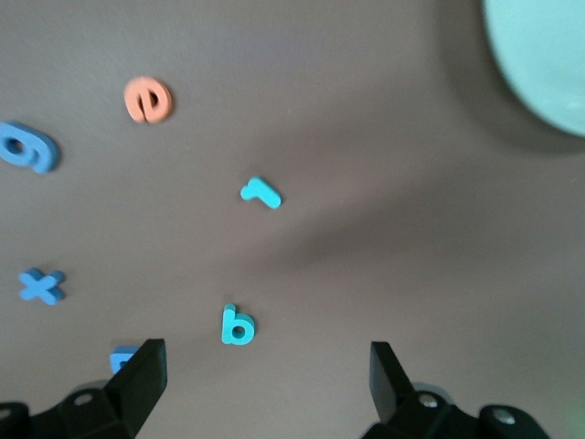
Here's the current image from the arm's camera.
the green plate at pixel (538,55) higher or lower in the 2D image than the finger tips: higher
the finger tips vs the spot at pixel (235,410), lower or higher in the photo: higher
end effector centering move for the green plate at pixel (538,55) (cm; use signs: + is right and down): [+16, -15]
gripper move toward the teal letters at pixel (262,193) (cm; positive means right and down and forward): [-1, -7, +8]
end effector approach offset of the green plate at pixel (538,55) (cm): 7
